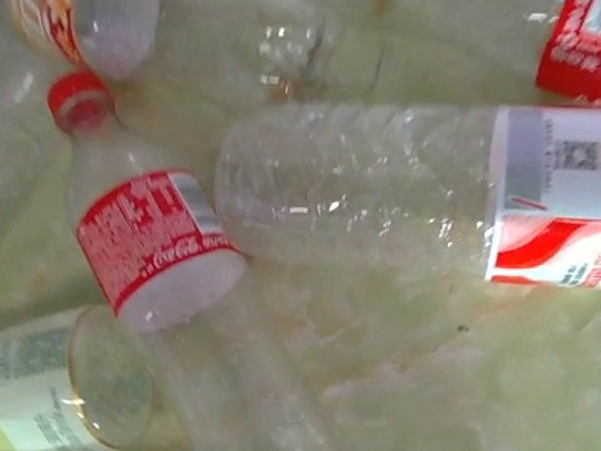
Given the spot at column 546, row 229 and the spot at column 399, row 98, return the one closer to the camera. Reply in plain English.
The nearer one is the spot at column 546, row 229.
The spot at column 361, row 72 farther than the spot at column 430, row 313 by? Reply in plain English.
Something like 40 mm.
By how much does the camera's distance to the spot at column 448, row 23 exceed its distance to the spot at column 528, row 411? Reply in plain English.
56 mm more distance.
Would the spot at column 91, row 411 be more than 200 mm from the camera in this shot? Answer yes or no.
yes
